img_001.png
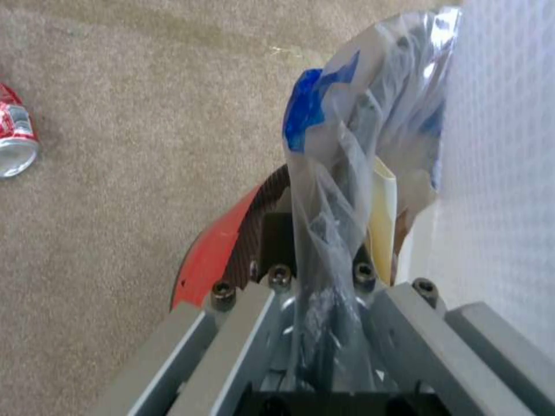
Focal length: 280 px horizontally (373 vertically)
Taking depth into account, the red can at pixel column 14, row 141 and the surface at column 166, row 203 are 0.18 meters apart.
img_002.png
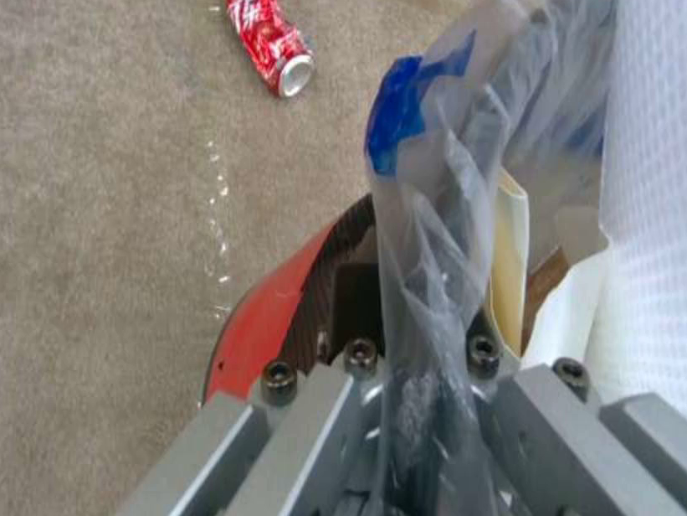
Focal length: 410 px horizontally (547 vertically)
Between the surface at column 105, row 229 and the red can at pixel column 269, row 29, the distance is 0.27 meters.
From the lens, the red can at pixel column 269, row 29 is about 0.53 meters away.
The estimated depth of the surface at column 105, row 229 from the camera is 0.42 meters.
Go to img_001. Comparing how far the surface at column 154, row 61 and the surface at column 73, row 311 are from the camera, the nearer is the surface at column 73, row 311.
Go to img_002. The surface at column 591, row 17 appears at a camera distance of 0.12 meters.
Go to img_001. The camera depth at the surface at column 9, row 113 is 0.32 meters.
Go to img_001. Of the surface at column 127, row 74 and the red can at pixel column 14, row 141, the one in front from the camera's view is the red can at pixel column 14, row 141.
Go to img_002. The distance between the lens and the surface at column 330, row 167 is 0.55 meters.
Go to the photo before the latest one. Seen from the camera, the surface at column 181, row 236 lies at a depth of 0.42 meters.
